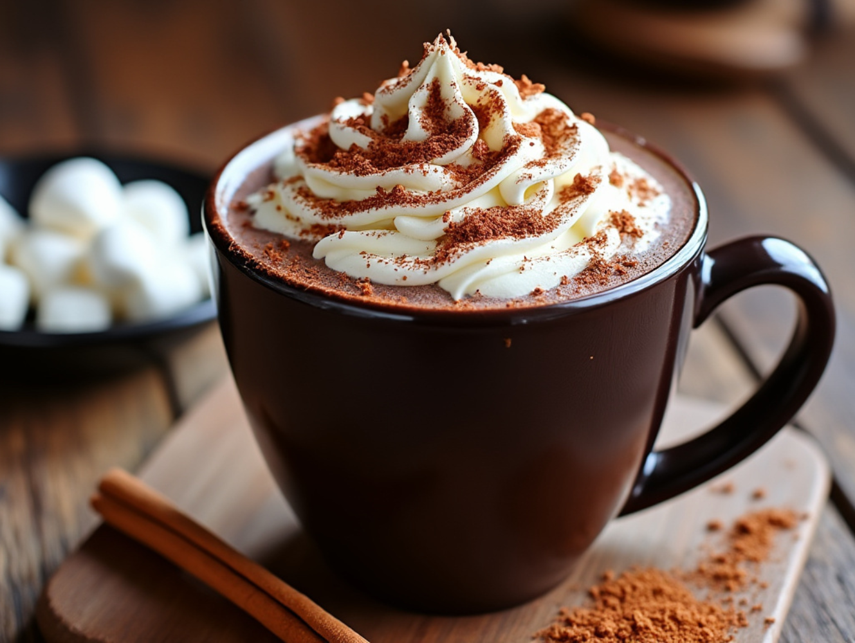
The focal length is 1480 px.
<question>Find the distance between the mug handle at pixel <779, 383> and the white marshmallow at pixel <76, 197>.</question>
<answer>I'd say 201 millimetres.</answer>
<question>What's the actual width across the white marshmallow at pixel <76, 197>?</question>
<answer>26 millimetres or so.</answer>
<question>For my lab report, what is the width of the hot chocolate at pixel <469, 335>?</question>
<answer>Probably around 99 millimetres.</answer>
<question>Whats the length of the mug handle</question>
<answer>Approximately 61 millimetres.</answer>
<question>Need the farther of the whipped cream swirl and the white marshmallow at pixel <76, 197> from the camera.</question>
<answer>The more distant is the white marshmallow.</answer>
